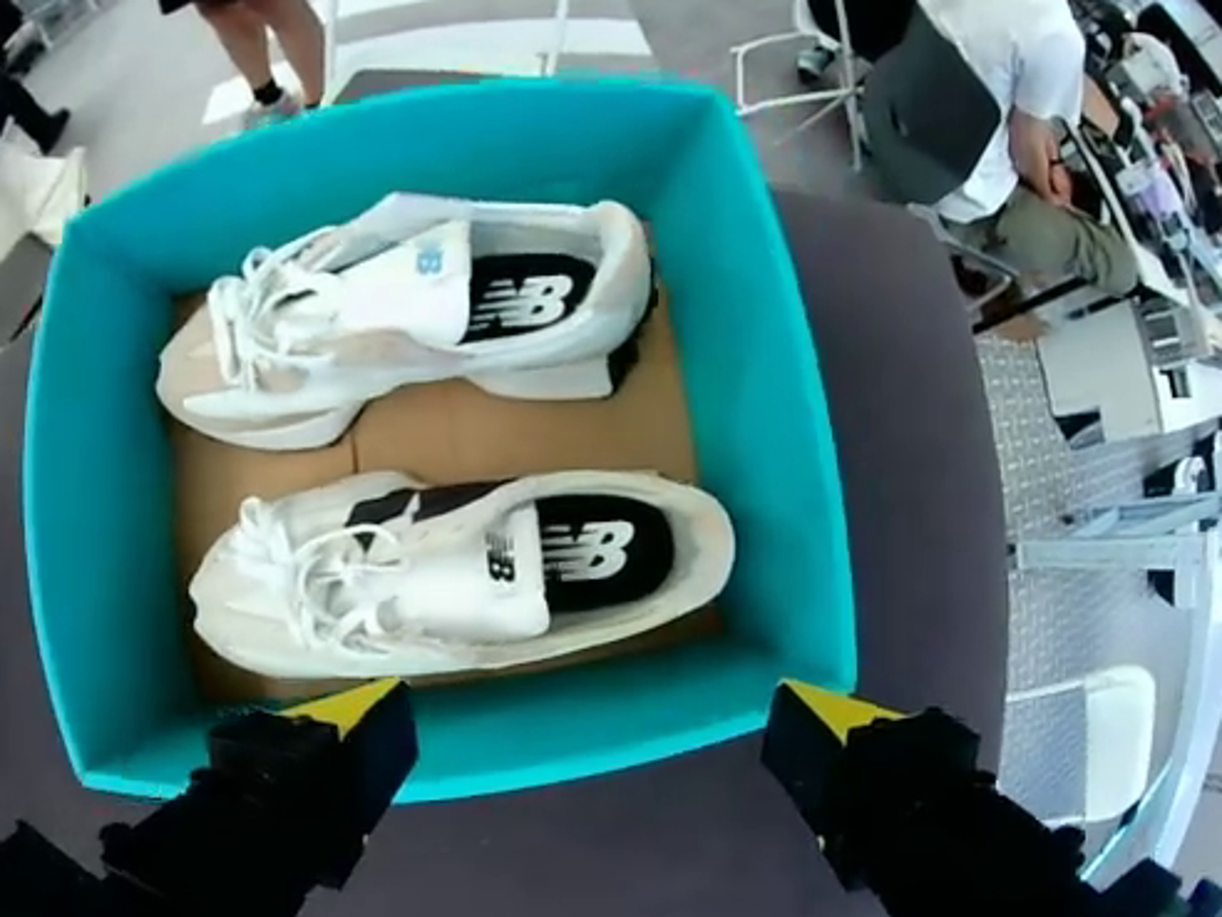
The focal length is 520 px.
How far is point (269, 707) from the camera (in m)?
0.266
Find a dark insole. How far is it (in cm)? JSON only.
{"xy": [604, 542], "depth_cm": 26.8}
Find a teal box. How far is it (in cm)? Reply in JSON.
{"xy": [654, 147], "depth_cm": 24.8}
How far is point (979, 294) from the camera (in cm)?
121.8
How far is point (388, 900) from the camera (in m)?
0.276
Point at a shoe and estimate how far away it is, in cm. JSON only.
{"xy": [373, 575], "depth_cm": 20.7}
